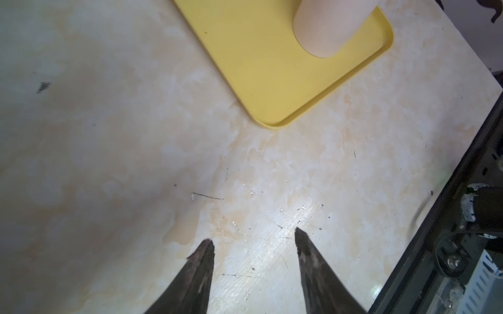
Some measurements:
To land the fingertips on the yellow tray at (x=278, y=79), translate the gripper 34 millimeters right, 61 millimeters up and 182 millimeters forward.
